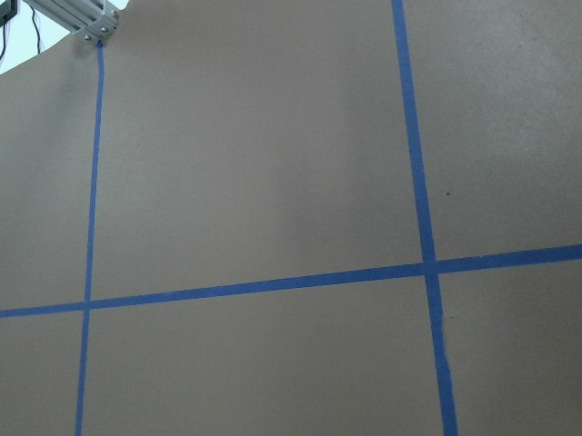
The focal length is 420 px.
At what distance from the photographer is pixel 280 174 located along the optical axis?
16.21 inches

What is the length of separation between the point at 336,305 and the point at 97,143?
15.32 inches

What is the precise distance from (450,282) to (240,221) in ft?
0.674

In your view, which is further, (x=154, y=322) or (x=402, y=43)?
(x=154, y=322)

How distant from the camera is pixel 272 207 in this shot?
408 millimetres

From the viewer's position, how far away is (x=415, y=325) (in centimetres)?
32.7

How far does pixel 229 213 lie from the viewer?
1.411ft

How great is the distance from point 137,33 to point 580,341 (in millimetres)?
587

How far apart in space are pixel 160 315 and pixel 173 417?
0.101m

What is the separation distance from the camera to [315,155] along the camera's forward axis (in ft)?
1.308

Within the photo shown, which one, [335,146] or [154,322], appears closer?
[335,146]

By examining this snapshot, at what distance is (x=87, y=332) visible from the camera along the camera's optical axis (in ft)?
1.601

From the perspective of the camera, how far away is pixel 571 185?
11.75 inches

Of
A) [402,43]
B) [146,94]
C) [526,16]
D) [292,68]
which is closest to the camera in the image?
[526,16]

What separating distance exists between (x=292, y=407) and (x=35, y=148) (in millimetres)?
524

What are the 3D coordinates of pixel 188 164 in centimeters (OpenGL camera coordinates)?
(-11.5, 5.8, -46.9)

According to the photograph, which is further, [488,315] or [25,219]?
[25,219]

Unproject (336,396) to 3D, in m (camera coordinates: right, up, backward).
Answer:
(0.037, -0.147, -0.343)

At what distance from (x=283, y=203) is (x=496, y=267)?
192 mm

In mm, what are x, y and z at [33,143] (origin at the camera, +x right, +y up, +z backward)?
(-381, 107, -618)

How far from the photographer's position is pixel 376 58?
0.390m

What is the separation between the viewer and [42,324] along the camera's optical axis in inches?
20.76

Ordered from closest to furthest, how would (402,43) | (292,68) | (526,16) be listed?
1. (526,16)
2. (402,43)
3. (292,68)
